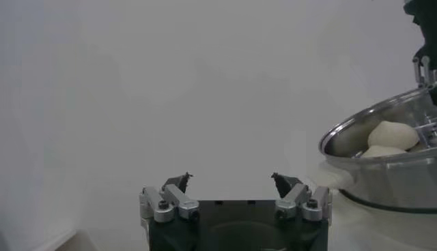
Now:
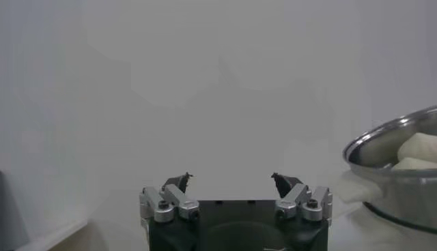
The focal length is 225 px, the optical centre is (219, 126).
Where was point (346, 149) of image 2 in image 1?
[321, 141]
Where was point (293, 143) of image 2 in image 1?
[273, 138]
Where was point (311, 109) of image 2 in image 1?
[288, 104]
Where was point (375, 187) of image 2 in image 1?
[347, 175]
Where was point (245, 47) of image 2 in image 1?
[222, 47]
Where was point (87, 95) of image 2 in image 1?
[64, 104]
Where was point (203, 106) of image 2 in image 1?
[185, 107]
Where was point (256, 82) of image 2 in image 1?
[235, 82]
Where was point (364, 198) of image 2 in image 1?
[337, 185]
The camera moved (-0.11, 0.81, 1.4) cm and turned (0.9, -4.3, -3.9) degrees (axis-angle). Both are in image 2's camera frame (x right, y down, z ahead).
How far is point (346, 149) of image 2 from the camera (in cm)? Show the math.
Same point in image 1: (321, 141)
Lens distortion: small
Without the rotation = (321, 141) rotated by (-0.9, 4.3, 3.9) degrees = (341, 153)
Shift in x = 341 - 346 = -5 px, too small to triangulate
Estimated depth ≈ 36.8 cm
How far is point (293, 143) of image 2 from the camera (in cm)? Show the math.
Same point in image 1: (273, 138)
Lens distortion: small
Without the rotation = (273, 138) rotated by (-0.9, 4.3, 3.9) degrees = (290, 146)
Shift in x = 290 - 293 = -3 px, too small to triangulate
Estimated depth ≈ 54.9 cm
